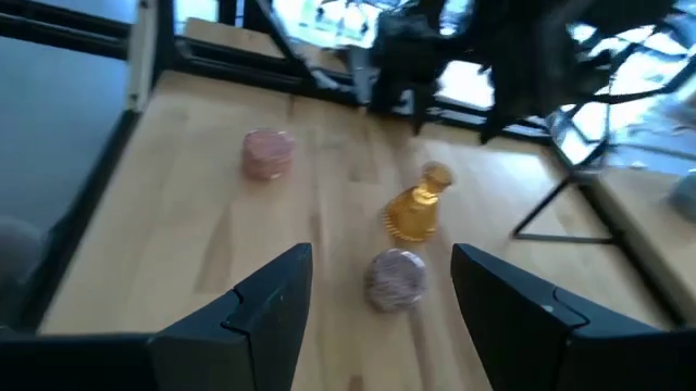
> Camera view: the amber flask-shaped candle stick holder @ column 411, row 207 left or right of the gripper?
right
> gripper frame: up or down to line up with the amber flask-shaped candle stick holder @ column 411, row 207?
Down
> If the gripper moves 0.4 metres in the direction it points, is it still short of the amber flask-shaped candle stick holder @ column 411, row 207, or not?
No
